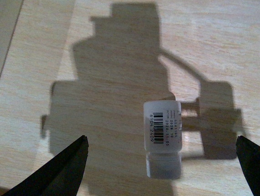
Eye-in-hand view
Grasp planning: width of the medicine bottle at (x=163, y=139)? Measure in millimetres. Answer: 28 mm
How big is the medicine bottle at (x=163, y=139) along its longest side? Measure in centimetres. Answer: 5.6 cm
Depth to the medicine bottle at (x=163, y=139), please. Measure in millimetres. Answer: 129 mm
